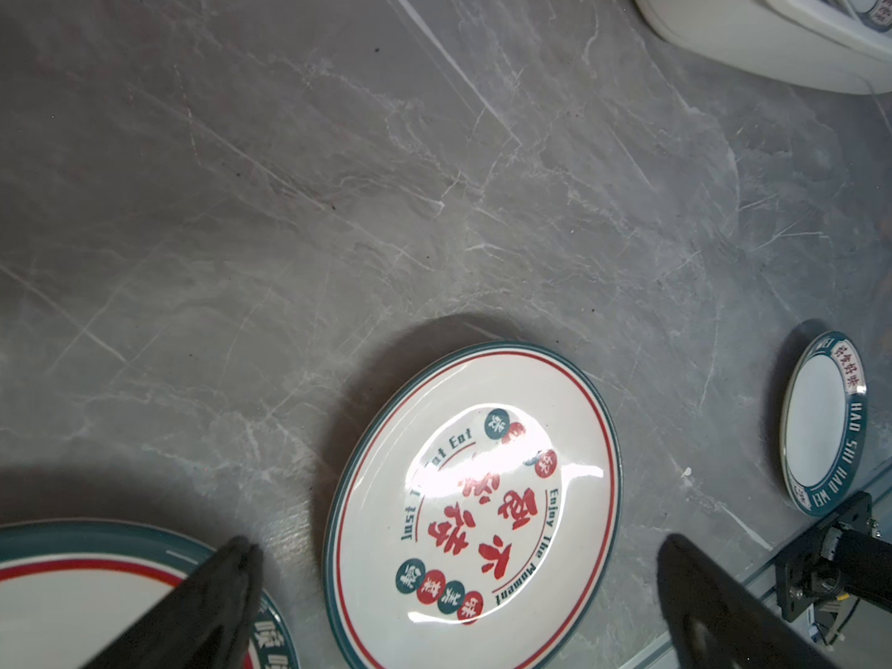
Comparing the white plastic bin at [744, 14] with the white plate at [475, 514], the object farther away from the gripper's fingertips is the white plastic bin.
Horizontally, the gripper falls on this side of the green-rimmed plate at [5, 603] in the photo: right
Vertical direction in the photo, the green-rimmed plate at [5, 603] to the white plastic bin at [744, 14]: up.
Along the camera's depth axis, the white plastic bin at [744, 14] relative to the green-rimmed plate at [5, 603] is farther.
